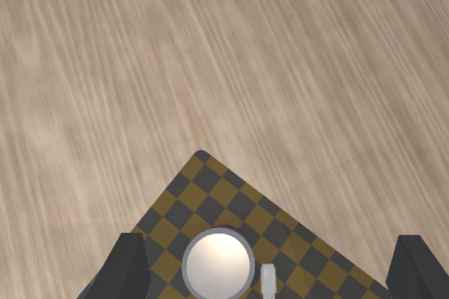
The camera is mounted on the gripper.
Q: How far in front of the end effector tip, along its axis, is the can?
A: 104 millimeters
Q: the move, not forward, that aims the claw at the can?
A: left: 27 millimeters, then down: 119 millimeters
Q: Tell me how far the end effector's fingertips are from point column 112, row 116.
A: 357 millimeters
Q: For alignment with point column 236, row 84, what lateral step should the arm take?
A: left: 22 millimeters
Q: Report fingertip-to-plug range.
A: 287 millimeters
Q: If the hand keeps moving straight where it points, how far until the fingertips are level with point column 268, row 106?
A: 315 millimeters
